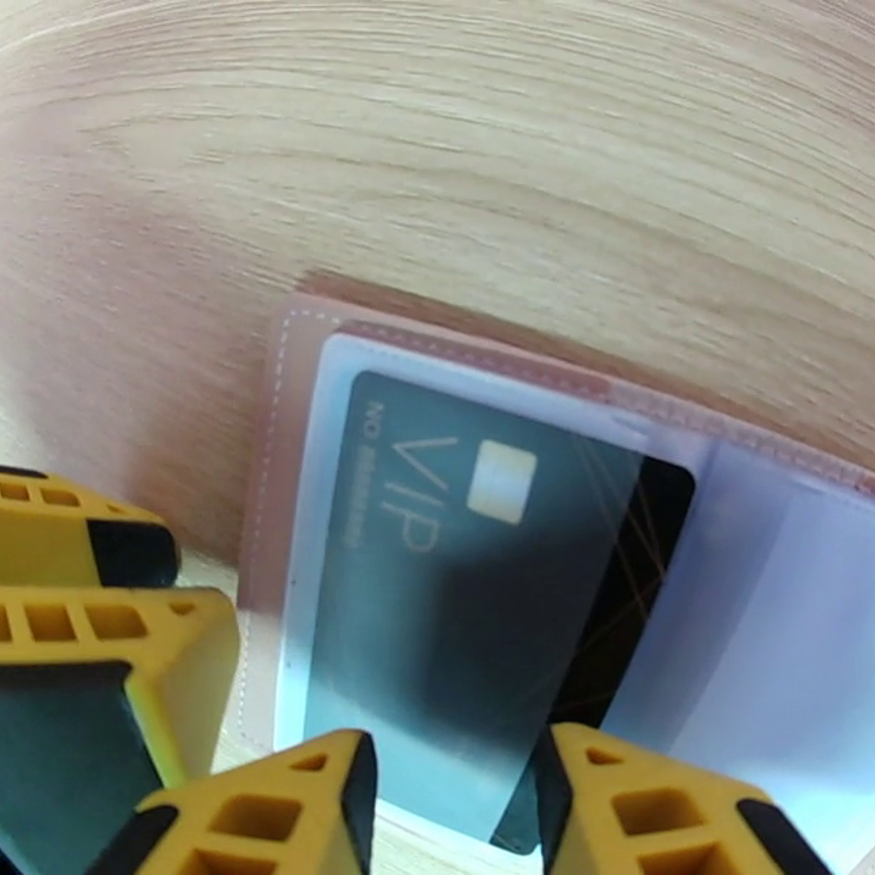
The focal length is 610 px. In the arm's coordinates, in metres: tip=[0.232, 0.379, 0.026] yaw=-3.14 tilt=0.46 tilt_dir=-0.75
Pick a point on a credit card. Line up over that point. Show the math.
Credit card: pixel (487, 605)
Going straight down, the gripper lands at: (488, 706)
Error right in the image ≈ -0.001 m
Error up in the image ≈ 0.022 m
Image right, in the arm's axes = (cos(yaw), sin(yaw)) = (cos(-3.14), sin(-3.14)) = (-1.000, -0.002)
Image up, in the arm's axes = (-sin(yaw), cos(yaw)) = (0.002, -1.000)
Move = error right × image right + error up × image up = -0.001 × (-1.000, -0.002) + 0.022 × (0.002, -1.000) = (0.001, -0.022) m
Target = tip + move = (0.232, 0.379) + (0.001, -0.022) = (0.233, 0.357) m
Distance to move = √(0.001² + (-0.022)²) = 0.022 m
Lined up before the move (within 0.02 m)? 0.022 ≥ 0.02, so no
